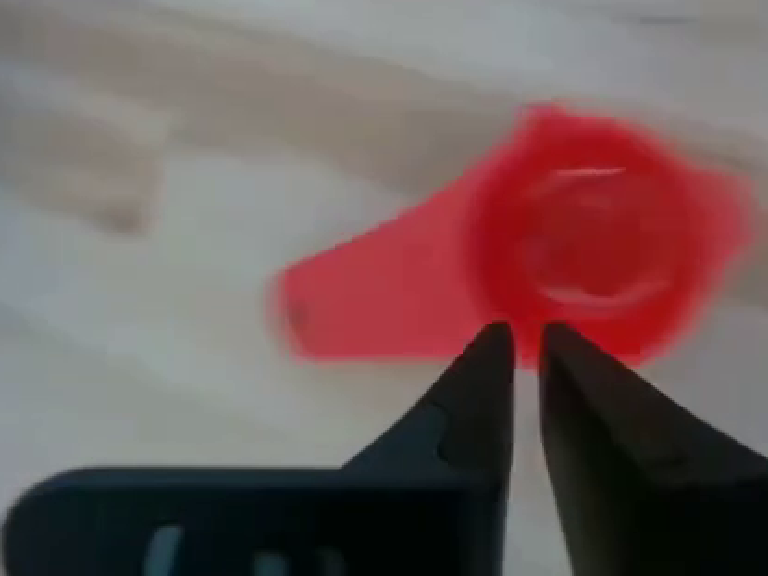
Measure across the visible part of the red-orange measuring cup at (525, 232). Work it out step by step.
Real size ≈ 10.5 cm
Opposite edges: (372, 230), (745, 237)
Size in pixels = √((745 - 372)² + (237 - 230)²) = 373 px
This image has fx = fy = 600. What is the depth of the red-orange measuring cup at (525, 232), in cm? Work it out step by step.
Distance from the camera = focal length · real size / size in pixels = 600 · 10.5 / 373 = 16.9 cm
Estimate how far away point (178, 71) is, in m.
0.204
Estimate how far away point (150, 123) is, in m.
0.207
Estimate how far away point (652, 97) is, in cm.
16.9
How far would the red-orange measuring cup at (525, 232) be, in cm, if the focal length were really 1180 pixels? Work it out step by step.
Distance from the camera = focal length · real size / size in pixels = 1180 · 10.5 / 373 = 33.2 cm
